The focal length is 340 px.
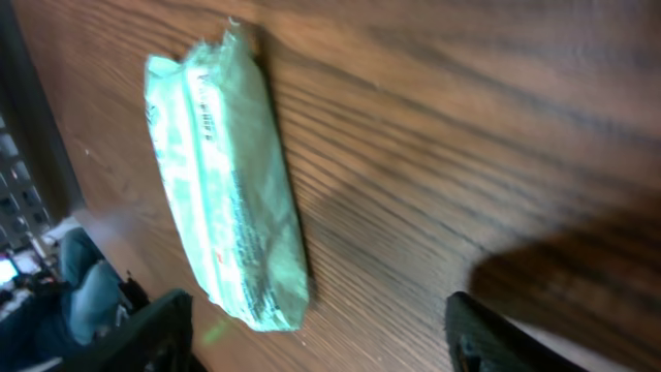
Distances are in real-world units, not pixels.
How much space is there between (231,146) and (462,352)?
0.300 feet

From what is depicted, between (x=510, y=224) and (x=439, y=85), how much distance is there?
39 millimetres

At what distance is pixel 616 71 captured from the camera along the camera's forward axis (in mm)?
60

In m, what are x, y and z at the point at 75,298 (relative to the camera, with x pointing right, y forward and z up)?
(-1.115, 1.469, -0.502)

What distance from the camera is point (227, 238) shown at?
0.125m

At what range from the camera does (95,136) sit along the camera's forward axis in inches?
12.23

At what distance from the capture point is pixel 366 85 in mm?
96

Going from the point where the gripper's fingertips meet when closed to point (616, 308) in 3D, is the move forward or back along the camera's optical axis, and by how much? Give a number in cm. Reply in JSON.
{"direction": "back", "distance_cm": 2.0}

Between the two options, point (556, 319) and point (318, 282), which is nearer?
point (556, 319)

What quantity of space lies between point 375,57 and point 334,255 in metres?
0.078

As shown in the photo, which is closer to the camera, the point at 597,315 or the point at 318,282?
the point at 597,315

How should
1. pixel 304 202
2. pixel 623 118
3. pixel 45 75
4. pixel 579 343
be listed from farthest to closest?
pixel 45 75
pixel 304 202
pixel 579 343
pixel 623 118

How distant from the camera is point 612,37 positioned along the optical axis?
0.059 meters

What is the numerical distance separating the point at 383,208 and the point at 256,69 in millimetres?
65

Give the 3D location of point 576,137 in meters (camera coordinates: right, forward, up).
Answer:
(0.051, 0.068, 0.010)

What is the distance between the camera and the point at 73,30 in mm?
242

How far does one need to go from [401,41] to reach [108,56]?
21.4 centimetres

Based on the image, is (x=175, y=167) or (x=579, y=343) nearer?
(x=579, y=343)

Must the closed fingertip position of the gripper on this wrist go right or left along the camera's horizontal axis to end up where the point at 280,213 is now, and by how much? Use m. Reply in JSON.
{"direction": "left", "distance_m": 0.018}

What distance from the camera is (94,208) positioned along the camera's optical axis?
445 mm

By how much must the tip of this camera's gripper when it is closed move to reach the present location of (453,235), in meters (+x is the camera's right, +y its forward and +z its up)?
(0.036, 0.001, 0.020)

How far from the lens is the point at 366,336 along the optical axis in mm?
141

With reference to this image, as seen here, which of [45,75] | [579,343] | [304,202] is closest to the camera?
[579,343]

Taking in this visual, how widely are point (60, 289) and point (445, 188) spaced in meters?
1.963

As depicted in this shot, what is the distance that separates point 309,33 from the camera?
103mm

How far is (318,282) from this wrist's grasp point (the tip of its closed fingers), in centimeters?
5.6

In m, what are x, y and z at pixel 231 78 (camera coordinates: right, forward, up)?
(-0.031, 0.110, 0.035)
